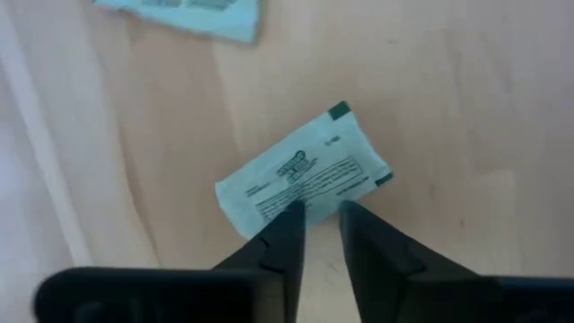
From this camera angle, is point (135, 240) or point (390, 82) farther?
point (135, 240)

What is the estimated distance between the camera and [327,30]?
0.09 m

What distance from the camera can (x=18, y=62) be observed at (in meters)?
0.10

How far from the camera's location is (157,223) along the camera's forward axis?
107 millimetres

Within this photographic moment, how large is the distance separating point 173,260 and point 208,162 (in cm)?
4.2

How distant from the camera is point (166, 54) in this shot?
0.09 meters

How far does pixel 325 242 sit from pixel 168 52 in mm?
81

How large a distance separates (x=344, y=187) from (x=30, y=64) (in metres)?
0.12

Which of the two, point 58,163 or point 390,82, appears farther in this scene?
point 58,163

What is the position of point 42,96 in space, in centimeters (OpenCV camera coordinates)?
(-9.0, -2.5, 10.4)

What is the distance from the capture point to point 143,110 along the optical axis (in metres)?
0.10

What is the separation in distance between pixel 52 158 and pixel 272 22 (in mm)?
96

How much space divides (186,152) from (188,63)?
0.03m

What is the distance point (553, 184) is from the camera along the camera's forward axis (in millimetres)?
83

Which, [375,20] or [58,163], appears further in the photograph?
[58,163]

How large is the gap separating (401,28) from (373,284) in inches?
2.77

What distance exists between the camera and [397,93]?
0.09 metres

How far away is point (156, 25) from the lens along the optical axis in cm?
9.2

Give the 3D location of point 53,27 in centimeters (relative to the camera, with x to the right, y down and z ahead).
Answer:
(-8.1, -4.7, 9.8)

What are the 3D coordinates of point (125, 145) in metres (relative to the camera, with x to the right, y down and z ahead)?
(-0.059, -0.007, 0.103)

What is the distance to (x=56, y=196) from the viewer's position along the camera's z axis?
11.2 centimetres
